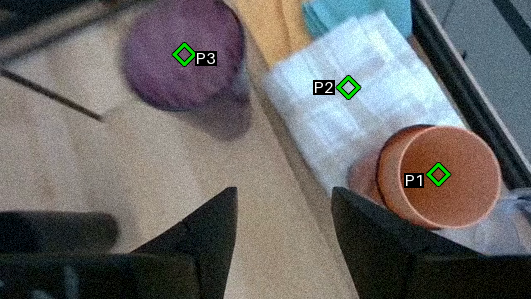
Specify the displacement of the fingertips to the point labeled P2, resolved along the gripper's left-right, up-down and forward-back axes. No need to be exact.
The fingertips need to go 4 in to the right, 0 in up and 10 in forward.

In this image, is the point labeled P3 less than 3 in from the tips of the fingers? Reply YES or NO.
NO

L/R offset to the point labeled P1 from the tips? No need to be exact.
Around 6 in to the right.

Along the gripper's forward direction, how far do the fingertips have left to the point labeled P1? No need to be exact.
Something like 5 in.

